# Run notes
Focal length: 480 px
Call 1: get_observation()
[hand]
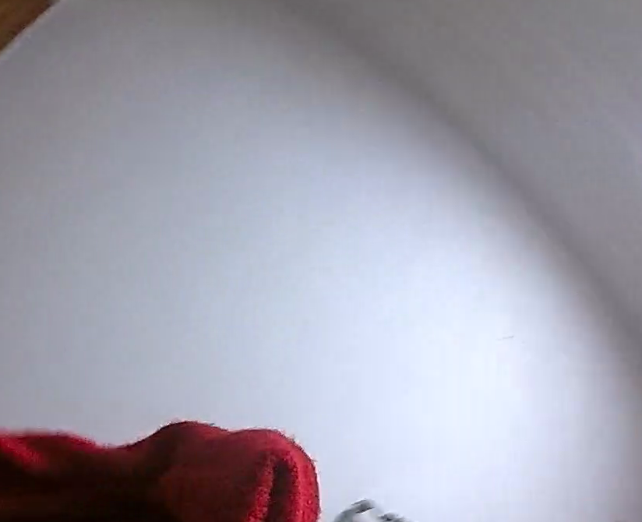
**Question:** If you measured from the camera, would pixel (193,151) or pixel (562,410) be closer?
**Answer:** pixel (193,151)

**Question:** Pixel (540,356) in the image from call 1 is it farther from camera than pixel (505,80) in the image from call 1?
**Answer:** Yes

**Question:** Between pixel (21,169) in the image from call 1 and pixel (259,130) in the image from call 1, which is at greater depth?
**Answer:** pixel (259,130) in the image from call 1

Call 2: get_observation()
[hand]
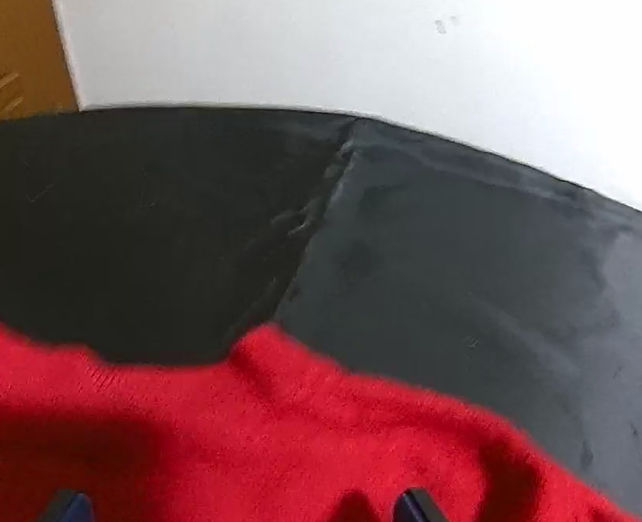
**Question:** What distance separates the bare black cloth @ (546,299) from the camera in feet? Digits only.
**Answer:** 0.7

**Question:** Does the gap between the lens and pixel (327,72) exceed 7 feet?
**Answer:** No

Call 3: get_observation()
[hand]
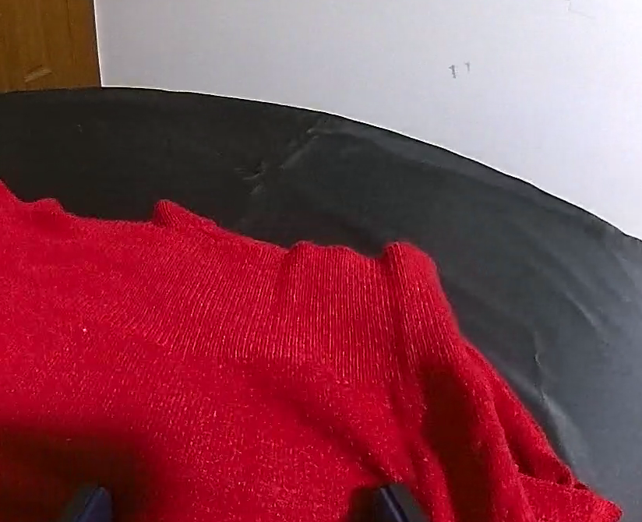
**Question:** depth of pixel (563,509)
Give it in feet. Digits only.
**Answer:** 0.4

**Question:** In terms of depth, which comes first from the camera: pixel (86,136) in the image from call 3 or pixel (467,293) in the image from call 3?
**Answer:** pixel (467,293) in the image from call 3

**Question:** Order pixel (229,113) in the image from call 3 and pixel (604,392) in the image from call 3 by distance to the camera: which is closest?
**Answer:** pixel (604,392) in the image from call 3

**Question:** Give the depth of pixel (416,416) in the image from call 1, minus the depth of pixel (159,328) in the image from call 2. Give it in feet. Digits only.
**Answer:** 6.1

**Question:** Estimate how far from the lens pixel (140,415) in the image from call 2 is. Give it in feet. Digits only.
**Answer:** 0.4

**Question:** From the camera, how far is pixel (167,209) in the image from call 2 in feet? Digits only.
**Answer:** 0.8

